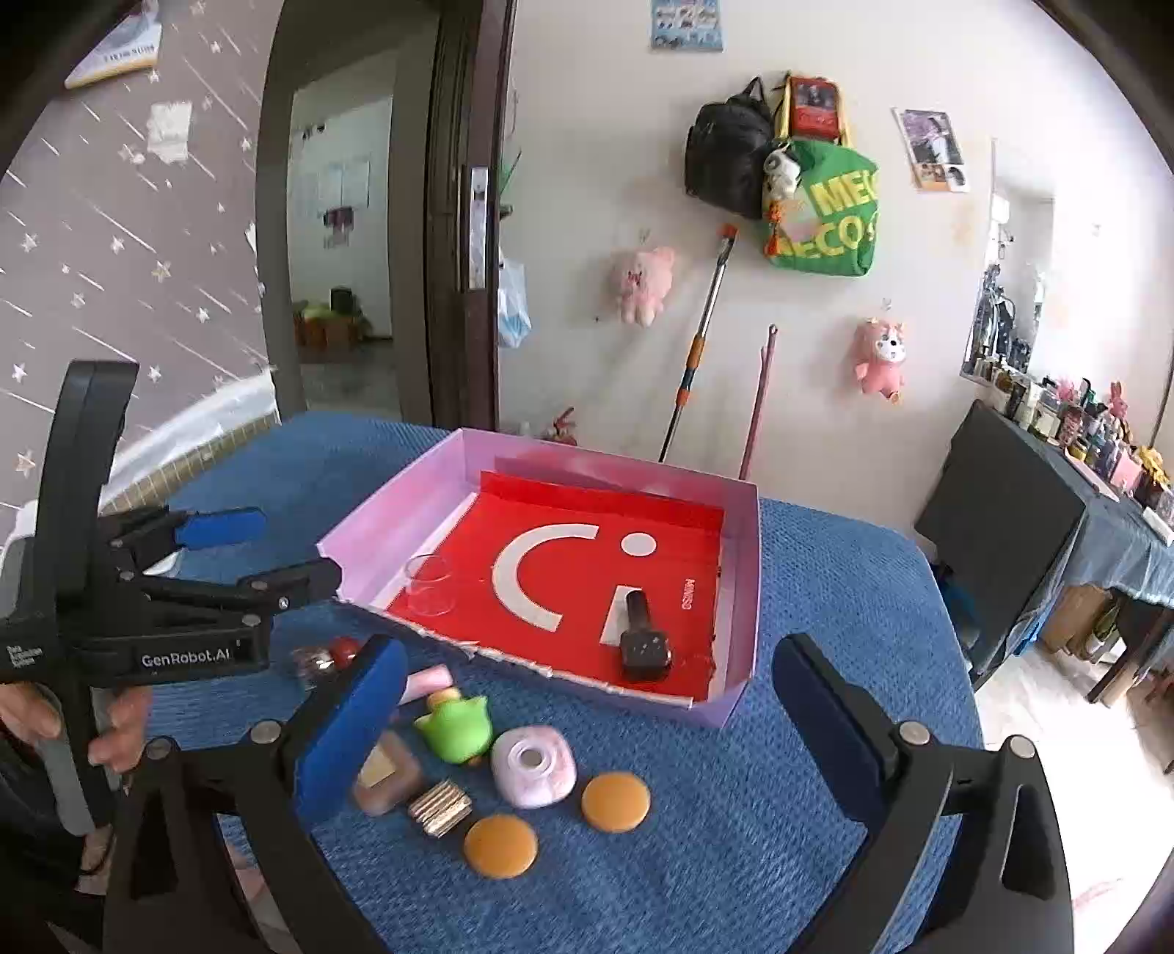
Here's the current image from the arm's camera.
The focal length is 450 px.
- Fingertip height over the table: 167 millimeters
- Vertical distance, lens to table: 270 millimeters
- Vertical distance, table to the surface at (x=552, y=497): 16 millimeters
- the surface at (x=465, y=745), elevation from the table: 23 millimeters
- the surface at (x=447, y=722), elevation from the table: 31 millimeters
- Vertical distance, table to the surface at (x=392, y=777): 17 millimeters
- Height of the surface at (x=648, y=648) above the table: 21 millimeters
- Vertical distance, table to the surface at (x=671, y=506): 28 millimeters
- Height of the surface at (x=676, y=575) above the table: 0 millimeters
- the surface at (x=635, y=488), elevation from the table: 38 millimeters
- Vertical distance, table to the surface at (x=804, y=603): 0 millimeters
